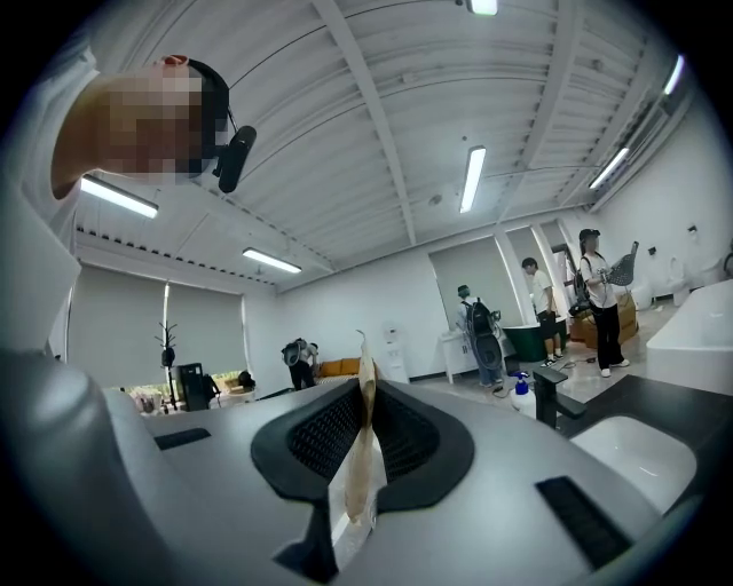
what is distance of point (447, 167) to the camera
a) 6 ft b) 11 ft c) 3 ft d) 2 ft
a
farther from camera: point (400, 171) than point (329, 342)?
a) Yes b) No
b
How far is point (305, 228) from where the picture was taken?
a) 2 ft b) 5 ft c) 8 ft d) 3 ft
c
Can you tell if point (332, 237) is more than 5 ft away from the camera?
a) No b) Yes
b
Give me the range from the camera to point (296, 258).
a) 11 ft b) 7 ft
a
